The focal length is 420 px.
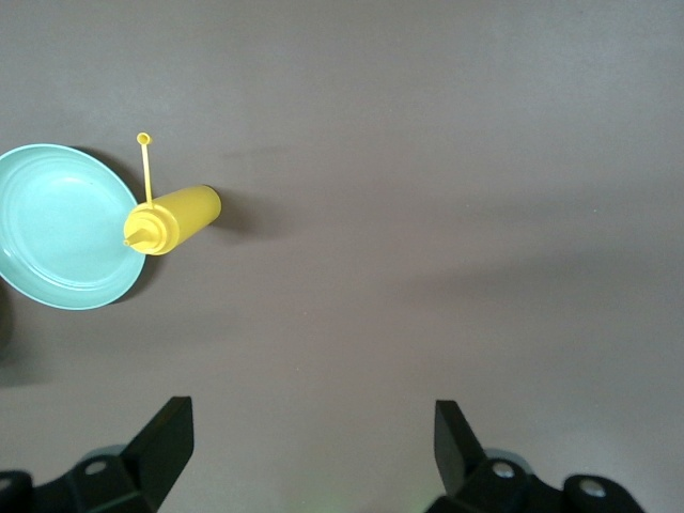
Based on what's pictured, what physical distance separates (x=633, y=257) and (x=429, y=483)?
42.6cm

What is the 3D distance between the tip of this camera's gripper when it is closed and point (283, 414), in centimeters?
45.4

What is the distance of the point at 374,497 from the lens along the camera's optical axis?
24.58 inches

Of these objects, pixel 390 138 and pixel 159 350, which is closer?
pixel 390 138

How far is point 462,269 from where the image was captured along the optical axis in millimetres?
522

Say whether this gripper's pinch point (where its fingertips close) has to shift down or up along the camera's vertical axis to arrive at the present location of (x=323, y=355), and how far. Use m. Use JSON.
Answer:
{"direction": "down", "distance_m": 0.071}

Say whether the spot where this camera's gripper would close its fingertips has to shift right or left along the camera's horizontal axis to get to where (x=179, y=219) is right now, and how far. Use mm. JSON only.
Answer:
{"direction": "left", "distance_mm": 140}

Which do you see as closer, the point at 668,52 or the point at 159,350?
the point at 668,52

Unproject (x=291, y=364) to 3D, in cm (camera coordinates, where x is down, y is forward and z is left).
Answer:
(14.4, 56.0, 7.3)

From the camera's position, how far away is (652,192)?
19.49 inches

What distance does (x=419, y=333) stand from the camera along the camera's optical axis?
0.546 m

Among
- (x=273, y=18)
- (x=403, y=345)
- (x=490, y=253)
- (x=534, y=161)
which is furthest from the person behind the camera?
(x=403, y=345)

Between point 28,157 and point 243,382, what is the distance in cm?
37.5

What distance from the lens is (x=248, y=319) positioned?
0.540 m

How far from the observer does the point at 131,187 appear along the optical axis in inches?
19.39

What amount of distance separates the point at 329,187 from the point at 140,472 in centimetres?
40.7

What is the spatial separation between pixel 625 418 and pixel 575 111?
1.425 ft

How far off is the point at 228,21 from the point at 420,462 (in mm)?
626

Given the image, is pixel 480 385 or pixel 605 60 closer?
pixel 605 60

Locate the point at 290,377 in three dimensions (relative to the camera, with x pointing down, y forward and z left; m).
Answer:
(0.164, 0.565, 0.075)

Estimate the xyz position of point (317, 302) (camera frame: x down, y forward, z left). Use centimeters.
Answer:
(5.8, 53.4, 3.5)

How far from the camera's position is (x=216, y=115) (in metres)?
0.469

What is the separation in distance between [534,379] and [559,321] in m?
0.091

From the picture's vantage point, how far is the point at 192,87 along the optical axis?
18.16 inches

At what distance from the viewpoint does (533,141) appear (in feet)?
1.570

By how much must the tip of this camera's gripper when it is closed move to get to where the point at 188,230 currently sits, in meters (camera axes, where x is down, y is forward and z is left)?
(-0.087, 0.236, 0.140)

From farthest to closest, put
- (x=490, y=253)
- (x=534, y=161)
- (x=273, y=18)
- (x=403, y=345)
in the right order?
(x=403, y=345)
(x=490, y=253)
(x=534, y=161)
(x=273, y=18)
